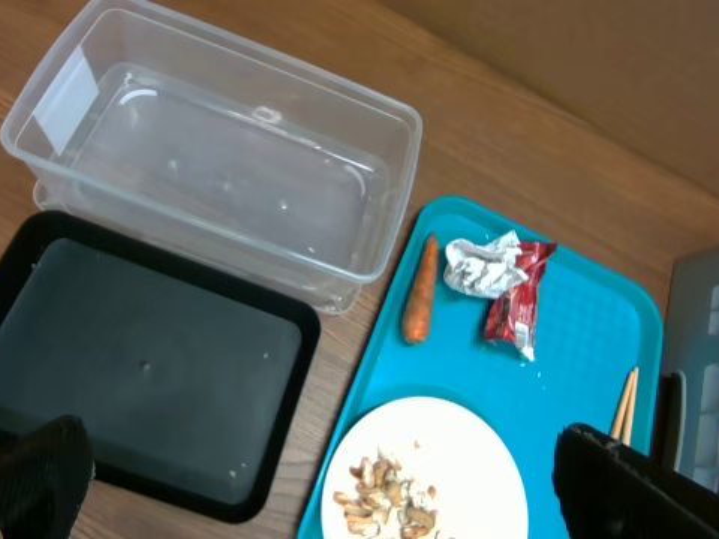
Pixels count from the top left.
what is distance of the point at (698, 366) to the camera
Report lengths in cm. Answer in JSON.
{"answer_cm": 52.7}
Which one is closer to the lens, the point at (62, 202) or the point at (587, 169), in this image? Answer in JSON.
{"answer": "point at (62, 202)"}
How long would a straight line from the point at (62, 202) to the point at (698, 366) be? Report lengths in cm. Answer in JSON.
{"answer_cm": 65.1}
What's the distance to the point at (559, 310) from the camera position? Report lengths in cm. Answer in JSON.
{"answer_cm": 55.4}
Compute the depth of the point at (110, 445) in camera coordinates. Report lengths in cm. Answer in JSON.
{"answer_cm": 38.2}
